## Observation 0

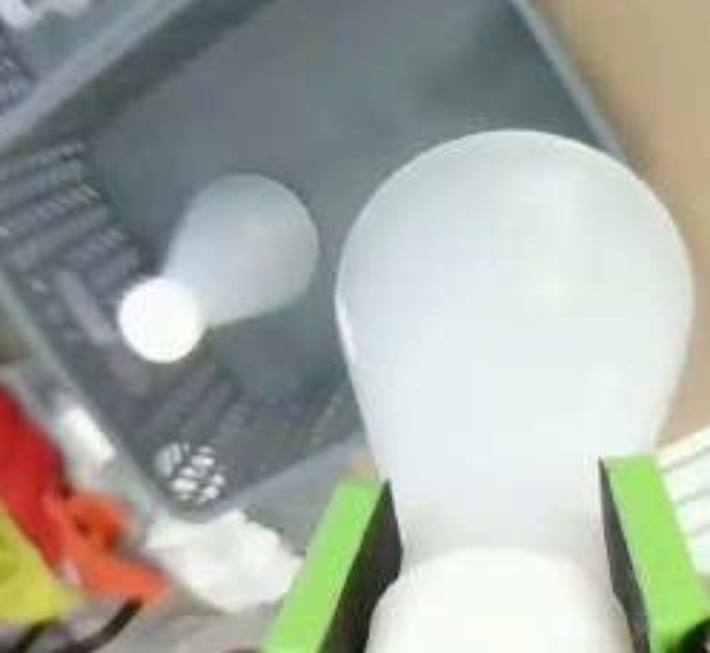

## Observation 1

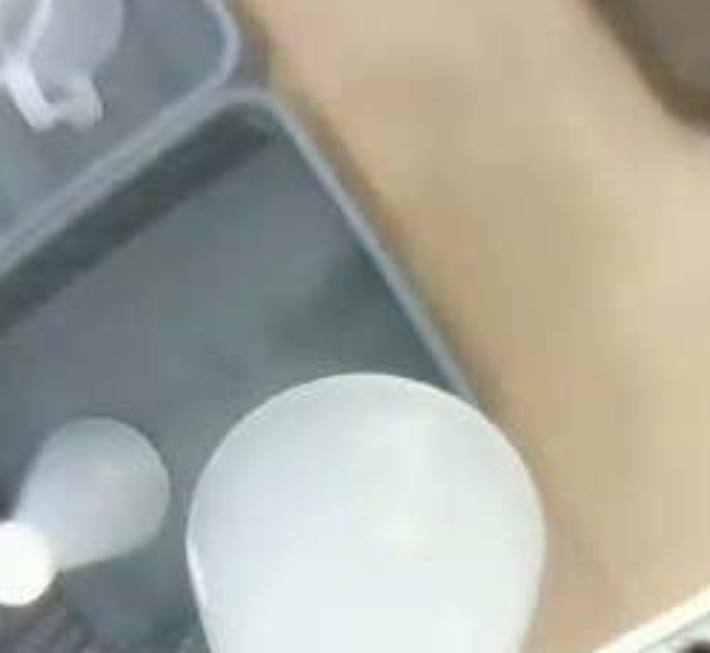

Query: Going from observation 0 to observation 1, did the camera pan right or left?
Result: Right.
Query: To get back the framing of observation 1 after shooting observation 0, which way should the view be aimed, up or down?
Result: Up.
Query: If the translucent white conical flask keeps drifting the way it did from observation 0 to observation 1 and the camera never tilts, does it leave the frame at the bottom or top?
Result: Bottom.
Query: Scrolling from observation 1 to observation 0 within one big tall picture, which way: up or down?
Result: Down.
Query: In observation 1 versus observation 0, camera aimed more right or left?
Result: Right.
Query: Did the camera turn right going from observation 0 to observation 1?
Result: Yes.
